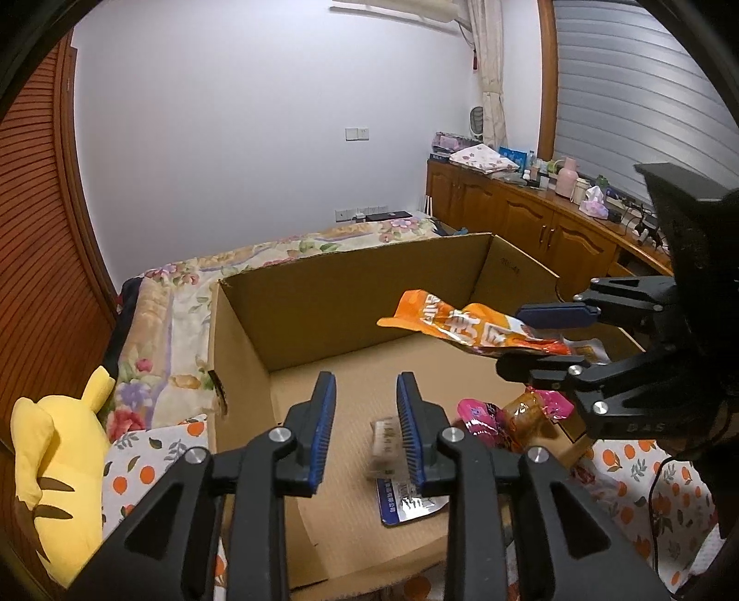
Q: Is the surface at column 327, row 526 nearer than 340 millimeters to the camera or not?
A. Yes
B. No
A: A
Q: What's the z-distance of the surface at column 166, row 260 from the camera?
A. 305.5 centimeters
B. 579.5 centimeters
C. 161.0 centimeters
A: C
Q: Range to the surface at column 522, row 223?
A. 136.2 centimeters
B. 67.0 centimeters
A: A
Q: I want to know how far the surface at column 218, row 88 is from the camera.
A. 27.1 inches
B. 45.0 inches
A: B
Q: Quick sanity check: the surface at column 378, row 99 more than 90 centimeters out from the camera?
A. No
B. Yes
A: B
